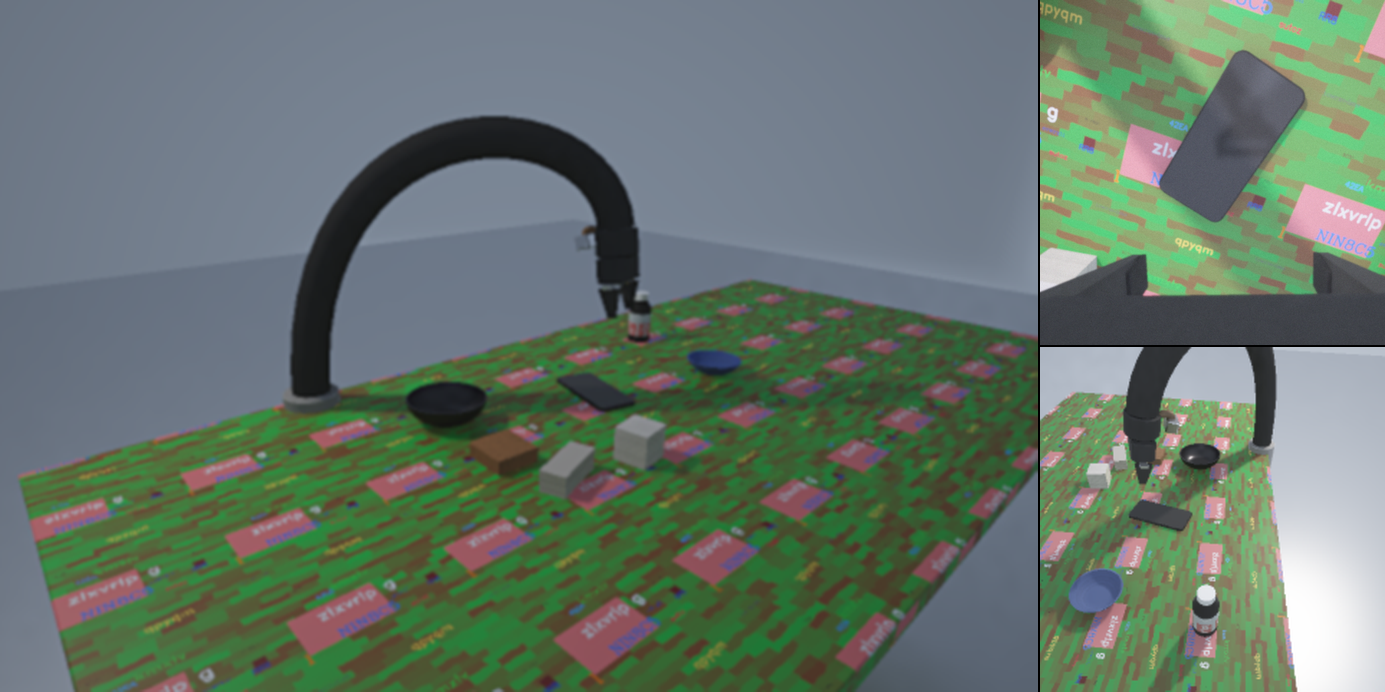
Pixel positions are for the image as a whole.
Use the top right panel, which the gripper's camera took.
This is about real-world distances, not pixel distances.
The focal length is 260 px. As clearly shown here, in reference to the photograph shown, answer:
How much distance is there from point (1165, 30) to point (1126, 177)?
0.140 metres

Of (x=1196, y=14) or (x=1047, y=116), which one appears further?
(x=1047, y=116)

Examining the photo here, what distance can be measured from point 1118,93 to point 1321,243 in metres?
0.244

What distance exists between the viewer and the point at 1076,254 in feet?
0.963

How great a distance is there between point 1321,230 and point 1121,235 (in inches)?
8.20

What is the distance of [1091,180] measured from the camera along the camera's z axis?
27.2cm

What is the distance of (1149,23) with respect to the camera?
22.6 centimetres

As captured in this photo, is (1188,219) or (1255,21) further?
(1188,219)

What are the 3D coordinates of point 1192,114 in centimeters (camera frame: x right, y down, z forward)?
(-1.8, -5.3, 24.0)

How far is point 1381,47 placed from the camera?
203 mm

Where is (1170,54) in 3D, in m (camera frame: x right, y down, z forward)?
(-0.036, -0.103, 0.230)

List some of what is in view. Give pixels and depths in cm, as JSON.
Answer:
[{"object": "phone", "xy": [1231, 136], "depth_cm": 23.2}, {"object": "block", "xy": [1050, 271], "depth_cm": 26.5}]

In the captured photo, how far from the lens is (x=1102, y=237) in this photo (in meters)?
0.288

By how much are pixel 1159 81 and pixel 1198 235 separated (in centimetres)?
15.5

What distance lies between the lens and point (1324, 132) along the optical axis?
0.226 meters

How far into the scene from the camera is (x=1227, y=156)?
0.237 m

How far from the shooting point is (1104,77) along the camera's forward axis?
0.244 m
